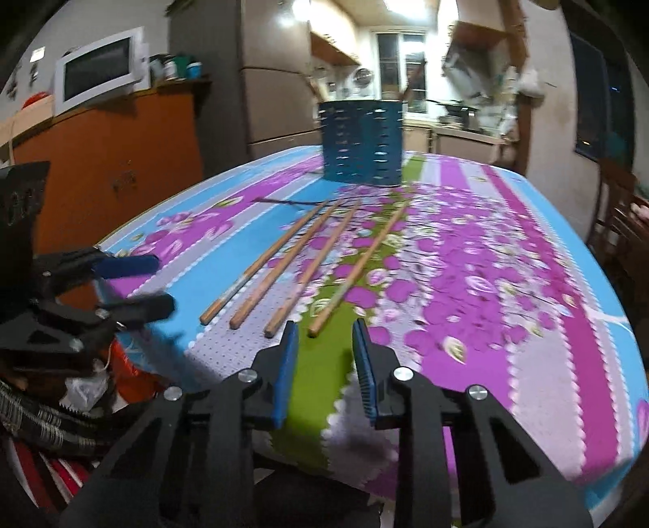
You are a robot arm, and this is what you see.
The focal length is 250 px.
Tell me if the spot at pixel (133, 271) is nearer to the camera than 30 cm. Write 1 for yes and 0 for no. 1
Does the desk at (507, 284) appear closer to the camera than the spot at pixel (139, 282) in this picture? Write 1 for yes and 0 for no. 1
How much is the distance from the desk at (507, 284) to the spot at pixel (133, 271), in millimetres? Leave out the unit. 317
